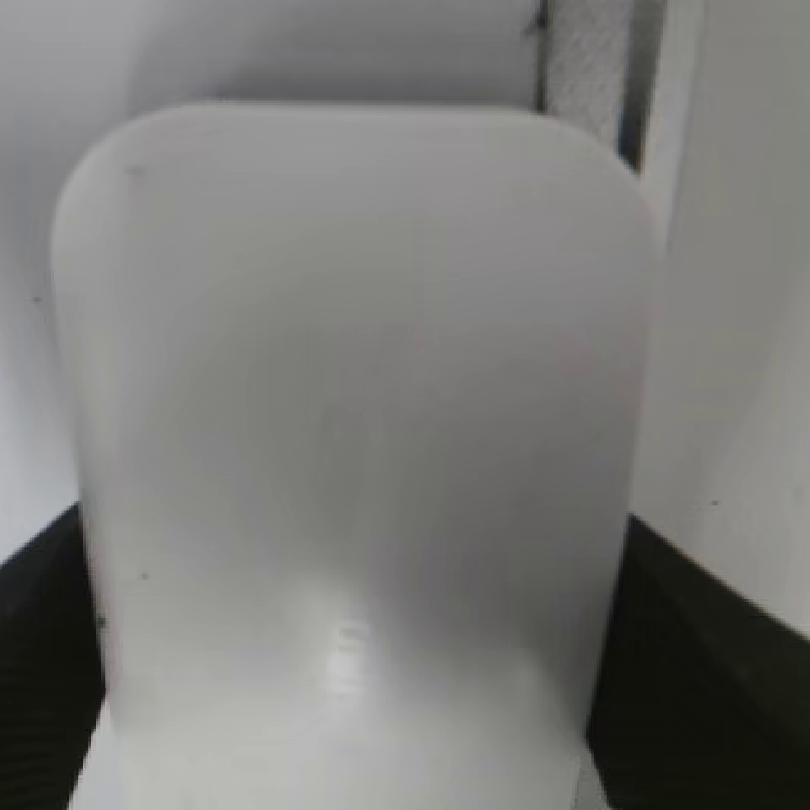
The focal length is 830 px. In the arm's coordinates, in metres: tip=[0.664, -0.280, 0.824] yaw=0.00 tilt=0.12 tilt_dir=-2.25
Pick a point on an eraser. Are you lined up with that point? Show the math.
Eraser: at (356, 321)
Going straight down, the gripper lands at: (334, 548)
Gap right in the picture: about 0.003 m
Gap up in the picture: about 0.043 m
Picture right, in the arm's axes = (cos(yaw), sin(yaw)) = (cos(0.00), sin(0.00)) = (1.000, 0.000)
Picture up, in the arm's axes = (-sin(yaw), cos(yaw)) = (0.000, 1.000)
Move = gap right * picture right + gap up * picture up = 0.003 * (1.000, 0.000) + 0.043 * (0.000, 1.000) = (0.003, 0.043) m
Goal = tip + move = (0.664, -0.280) + (0.003, 0.043) = (0.667, -0.237) m
Distance to move = sqrt(0.003^2 + 0.043^2) = 0.043 m
Lined up (within 0.02 m)? 0.043 >= 0.02, so no
